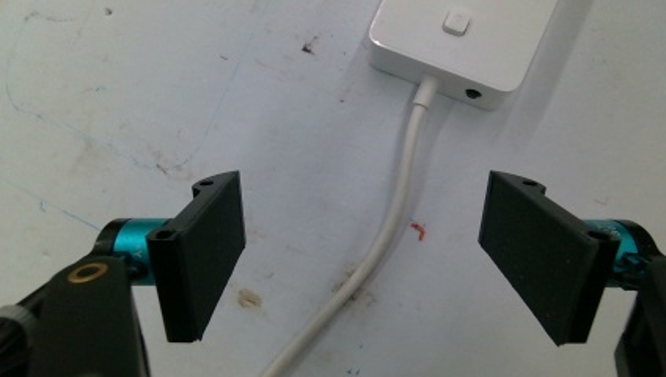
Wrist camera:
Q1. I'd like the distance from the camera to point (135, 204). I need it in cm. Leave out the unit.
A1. 23.2

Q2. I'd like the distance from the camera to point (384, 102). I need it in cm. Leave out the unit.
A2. 21.4

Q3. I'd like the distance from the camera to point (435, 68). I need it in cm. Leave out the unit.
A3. 18.3

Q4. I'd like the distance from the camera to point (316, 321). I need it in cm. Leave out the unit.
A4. 20.5

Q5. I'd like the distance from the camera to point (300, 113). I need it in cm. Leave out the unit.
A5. 22.1

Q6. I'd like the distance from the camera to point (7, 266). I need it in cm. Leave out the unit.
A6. 24.1

